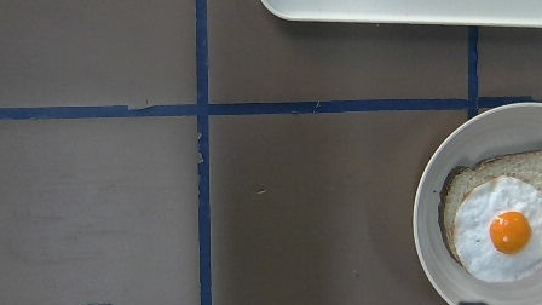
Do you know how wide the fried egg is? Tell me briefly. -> The physical width of the fried egg comes out to 3.6 inches.
